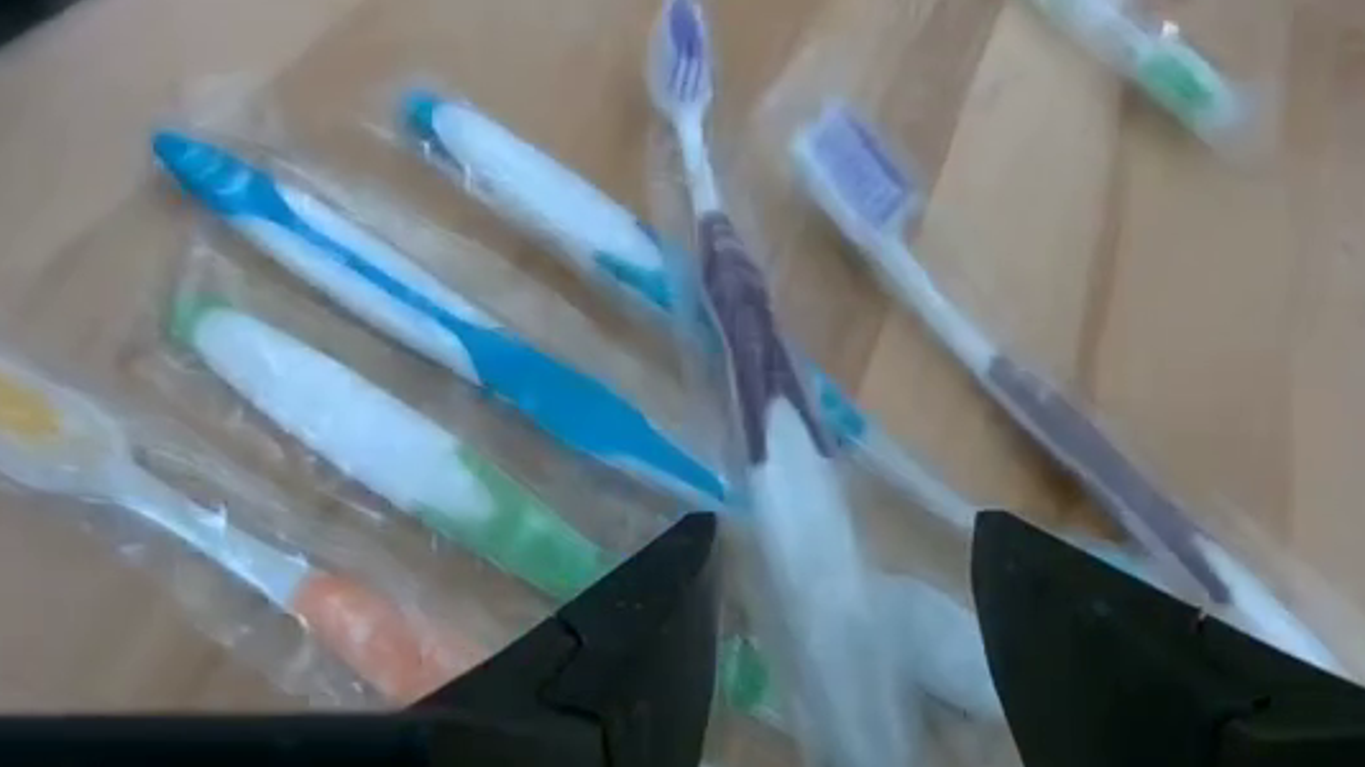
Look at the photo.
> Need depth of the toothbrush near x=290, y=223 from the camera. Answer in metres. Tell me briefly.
Maybe 0.149 m.
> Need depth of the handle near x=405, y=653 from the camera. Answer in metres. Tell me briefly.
Maybe 0.118 m.
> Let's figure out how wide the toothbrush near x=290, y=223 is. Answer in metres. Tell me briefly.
0.012 m
